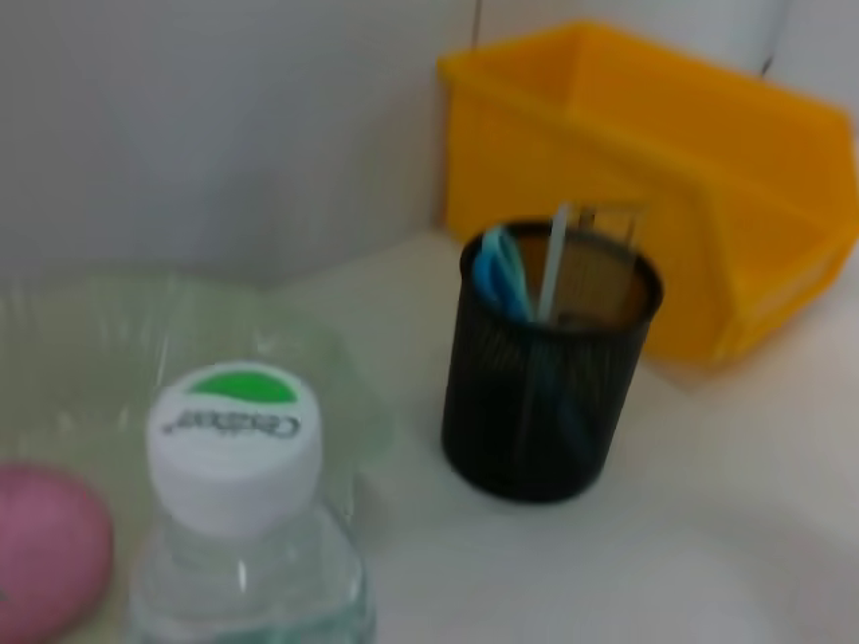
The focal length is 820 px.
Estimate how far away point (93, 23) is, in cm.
32.8
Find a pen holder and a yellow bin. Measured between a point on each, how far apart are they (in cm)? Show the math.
Pen holder: at (534, 389), depth ≈ 31.7 cm
Yellow bin: at (753, 248), depth ≈ 48.6 cm
Offset across the image ≈ 16.8 cm
Depth offset = 48.6 - 31.7 = 16.9 cm
Straight-line distance = sqrt(offset across the image^2 + depth offset^2) = sqrt(16.8^2 + 16.9^2) = 23.8 cm
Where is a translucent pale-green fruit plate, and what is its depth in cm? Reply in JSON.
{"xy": [90, 348], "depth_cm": 37.8}
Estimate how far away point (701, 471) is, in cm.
39.0
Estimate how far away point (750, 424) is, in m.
0.42
